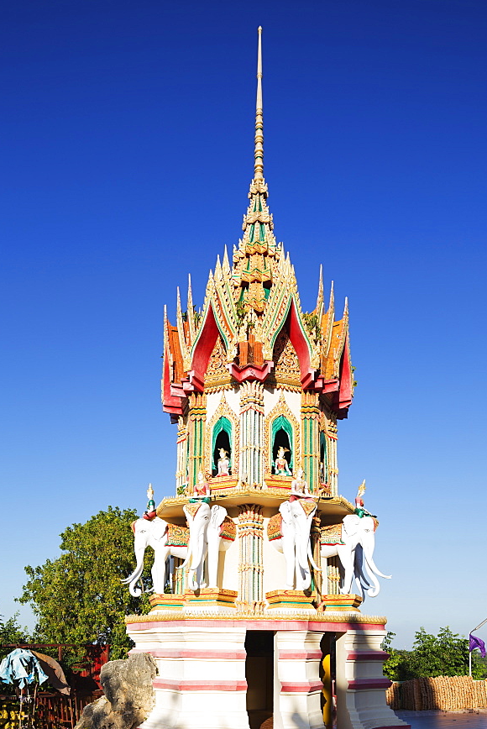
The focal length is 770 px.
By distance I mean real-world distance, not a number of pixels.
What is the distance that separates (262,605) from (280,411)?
17.7 feet

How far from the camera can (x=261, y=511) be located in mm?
20602

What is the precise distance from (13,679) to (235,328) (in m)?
11.0

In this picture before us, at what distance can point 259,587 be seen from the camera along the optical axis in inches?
780

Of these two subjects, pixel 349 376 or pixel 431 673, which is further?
pixel 431 673

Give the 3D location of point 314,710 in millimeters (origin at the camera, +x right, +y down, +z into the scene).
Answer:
(1653, 8067, 17827)

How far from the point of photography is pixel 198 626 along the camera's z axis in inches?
707

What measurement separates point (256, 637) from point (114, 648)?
1076 cm

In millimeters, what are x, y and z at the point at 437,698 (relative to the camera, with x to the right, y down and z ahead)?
(7152, 12334, 28217)

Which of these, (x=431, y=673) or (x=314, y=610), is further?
(x=431, y=673)

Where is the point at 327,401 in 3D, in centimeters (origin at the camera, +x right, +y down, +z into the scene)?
(257, 111, 2342)

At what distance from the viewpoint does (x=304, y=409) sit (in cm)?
2228

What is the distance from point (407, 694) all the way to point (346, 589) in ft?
35.2

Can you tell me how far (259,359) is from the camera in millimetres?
21623

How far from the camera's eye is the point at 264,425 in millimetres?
21557

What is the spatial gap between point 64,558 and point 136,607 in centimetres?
390

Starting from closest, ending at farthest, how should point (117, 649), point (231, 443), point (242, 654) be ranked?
point (242, 654) → point (231, 443) → point (117, 649)

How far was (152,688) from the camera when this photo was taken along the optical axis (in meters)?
18.8

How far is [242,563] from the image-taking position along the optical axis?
65.4ft

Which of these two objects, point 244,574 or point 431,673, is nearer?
point 244,574

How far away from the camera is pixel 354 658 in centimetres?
1947

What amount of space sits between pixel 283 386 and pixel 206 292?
3.64 meters

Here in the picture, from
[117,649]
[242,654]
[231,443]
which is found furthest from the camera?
[117,649]
